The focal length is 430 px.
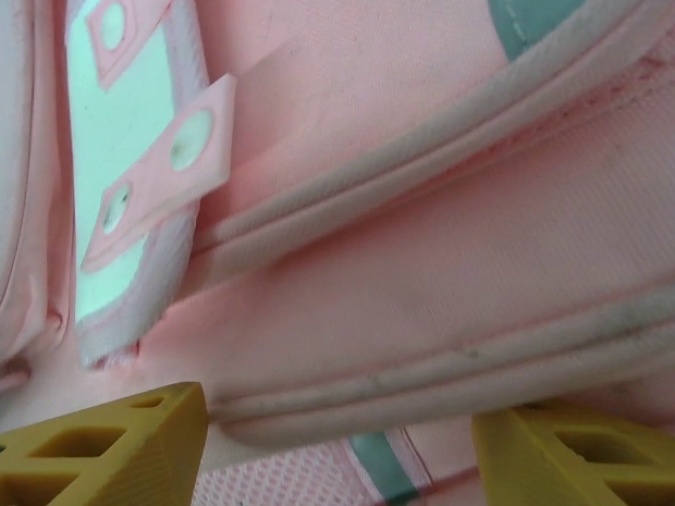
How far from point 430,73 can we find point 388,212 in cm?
2.7

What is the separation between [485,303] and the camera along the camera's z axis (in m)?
0.074

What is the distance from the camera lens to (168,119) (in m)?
0.099

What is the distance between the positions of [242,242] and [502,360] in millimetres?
52

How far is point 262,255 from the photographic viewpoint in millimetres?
84

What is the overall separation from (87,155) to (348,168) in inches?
3.55

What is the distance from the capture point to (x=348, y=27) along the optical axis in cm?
8.7

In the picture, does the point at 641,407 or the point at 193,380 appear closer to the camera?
the point at 641,407

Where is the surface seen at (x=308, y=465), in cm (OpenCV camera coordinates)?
(-0.7, 5.3, 10.6)

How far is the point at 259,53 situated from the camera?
98 mm

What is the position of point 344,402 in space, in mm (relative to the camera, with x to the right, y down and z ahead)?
(1, 29, 84)

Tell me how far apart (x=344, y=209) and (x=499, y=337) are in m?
0.034

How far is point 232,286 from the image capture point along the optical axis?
105 mm

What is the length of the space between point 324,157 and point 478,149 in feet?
0.102

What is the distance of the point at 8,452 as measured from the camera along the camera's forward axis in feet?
0.211

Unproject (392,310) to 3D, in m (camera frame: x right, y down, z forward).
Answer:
(0.011, 0.011, 0.083)

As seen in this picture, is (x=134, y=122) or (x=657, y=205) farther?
(x=134, y=122)

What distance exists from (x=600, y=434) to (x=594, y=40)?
62mm

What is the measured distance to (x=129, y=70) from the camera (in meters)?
0.112

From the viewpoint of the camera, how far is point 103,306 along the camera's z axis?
102 millimetres

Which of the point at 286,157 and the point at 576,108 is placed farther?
the point at 286,157
